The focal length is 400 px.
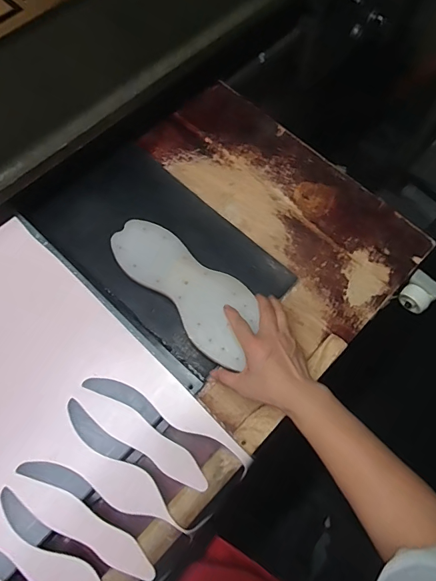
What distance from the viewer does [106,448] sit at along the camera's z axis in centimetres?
47.2

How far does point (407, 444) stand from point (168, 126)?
1003 mm

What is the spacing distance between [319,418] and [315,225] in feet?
0.991

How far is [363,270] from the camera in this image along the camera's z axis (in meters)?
0.589

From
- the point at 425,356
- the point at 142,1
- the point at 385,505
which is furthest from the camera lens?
the point at 425,356

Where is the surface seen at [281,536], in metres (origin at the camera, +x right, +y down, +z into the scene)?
(0.177, 0.682, 1.123)

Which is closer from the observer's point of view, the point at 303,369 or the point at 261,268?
the point at 303,369

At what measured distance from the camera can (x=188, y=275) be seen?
0.554 meters

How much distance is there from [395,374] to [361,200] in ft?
2.428

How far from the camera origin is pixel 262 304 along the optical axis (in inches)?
20.95

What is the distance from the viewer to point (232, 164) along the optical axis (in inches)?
25.87

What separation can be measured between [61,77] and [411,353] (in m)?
1.129

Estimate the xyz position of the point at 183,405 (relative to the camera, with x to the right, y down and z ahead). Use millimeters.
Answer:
(-42, 141, 496)

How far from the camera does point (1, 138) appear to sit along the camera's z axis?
49.9 cm

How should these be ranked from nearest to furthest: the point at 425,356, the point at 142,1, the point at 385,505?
the point at 385,505 < the point at 142,1 < the point at 425,356

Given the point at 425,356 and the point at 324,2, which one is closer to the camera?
the point at 324,2

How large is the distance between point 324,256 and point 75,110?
15.68 inches

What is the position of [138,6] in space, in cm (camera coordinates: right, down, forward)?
(-9.9, -35.3, 50.3)

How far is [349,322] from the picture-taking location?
56.2cm

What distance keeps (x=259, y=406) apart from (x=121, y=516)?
8.15 inches

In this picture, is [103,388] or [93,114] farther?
[93,114]

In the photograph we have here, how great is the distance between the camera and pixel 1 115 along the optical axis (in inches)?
18.90

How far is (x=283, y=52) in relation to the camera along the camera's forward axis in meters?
0.779
